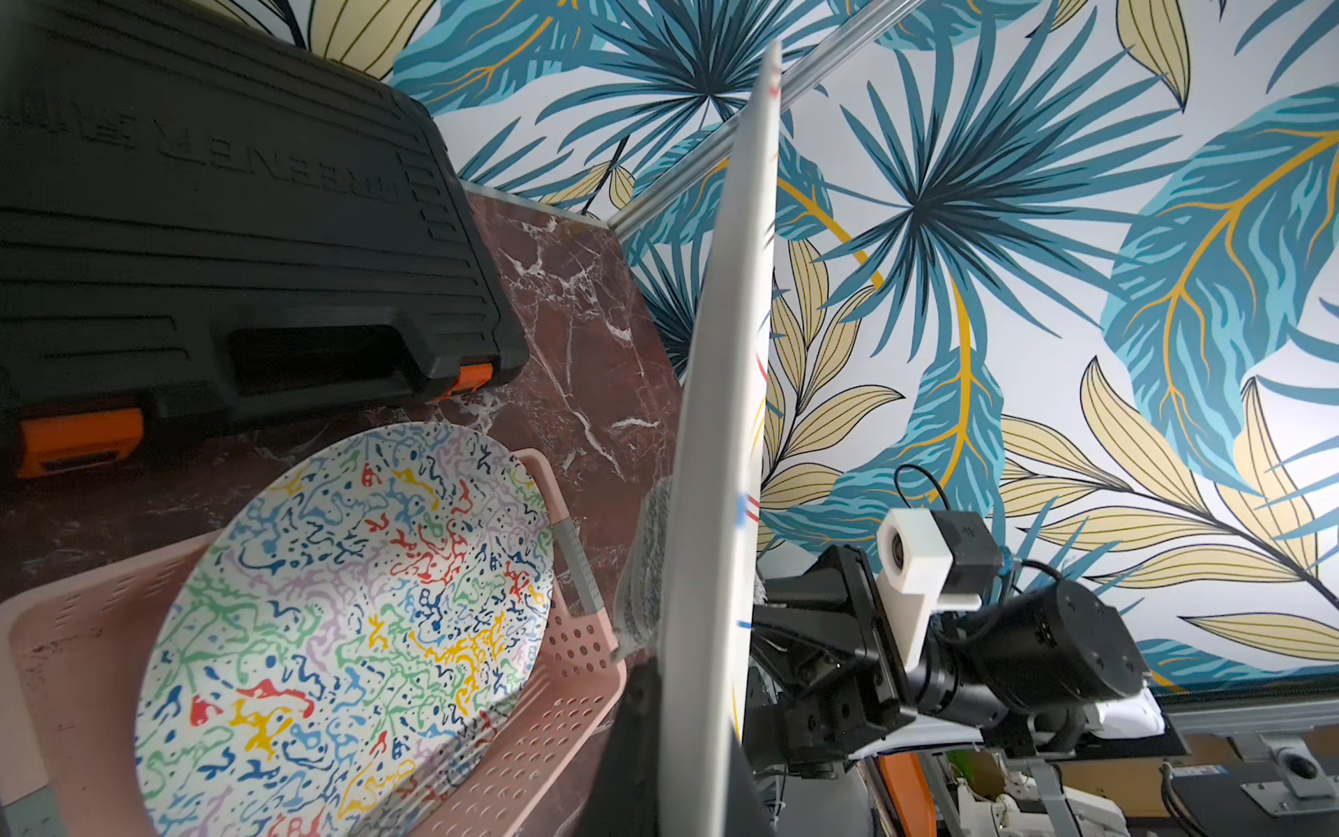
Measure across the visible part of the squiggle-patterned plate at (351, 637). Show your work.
Physical span: about 24.8 cm
Opposite edges: (162, 630), (544, 630)
Apparent span = 544 - 162 = 382 px
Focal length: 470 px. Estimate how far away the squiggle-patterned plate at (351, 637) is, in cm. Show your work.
Distance = focal length * physical span / apparent span = 470 * 24.8 / 382 = 30.5 cm
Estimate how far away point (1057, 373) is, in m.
0.66
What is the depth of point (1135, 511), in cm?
64.8
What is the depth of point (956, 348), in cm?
71.2
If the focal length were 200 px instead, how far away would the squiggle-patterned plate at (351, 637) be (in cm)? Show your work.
Distance = focal length * physical span / apparent span = 200 * 24.8 / 382 = 13.0 cm
